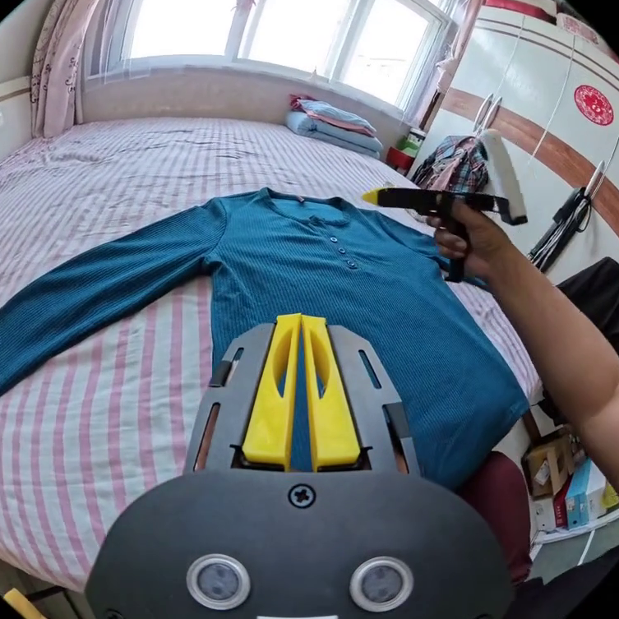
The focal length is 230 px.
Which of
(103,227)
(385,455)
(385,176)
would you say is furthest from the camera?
(385,176)

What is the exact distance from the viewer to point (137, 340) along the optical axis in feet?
0.997

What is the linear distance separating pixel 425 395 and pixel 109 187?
107.5 centimetres

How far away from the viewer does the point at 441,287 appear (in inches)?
25.26

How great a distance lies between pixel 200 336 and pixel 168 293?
0.116 metres

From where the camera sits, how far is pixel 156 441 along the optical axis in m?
0.229

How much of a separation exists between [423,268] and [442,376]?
0.374 m

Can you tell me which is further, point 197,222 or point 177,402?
point 197,222

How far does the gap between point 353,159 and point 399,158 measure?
158.0 centimetres

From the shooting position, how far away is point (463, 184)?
1673 millimetres

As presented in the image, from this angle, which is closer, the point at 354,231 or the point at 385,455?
the point at 385,455

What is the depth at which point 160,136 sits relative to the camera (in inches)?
37.97

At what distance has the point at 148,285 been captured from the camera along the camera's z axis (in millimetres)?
363

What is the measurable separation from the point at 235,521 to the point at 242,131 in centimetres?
181.0

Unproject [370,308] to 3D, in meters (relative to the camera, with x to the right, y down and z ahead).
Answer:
(0.132, -0.003, 0.492)

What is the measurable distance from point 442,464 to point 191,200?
2.914 feet

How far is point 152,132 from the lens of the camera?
0.996 meters

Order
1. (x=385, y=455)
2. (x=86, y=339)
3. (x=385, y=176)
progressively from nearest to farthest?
1. (x=385, y=455)
2. (x=86, y=339)
3. (x=385, y=176)

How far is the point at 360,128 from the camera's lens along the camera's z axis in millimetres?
1645

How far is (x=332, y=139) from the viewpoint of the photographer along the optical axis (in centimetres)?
164.4

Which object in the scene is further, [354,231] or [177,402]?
[354,231]

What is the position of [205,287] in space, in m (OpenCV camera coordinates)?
(-0.200, -0.044, 0.415)

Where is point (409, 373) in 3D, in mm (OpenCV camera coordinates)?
(192, 120, 408)
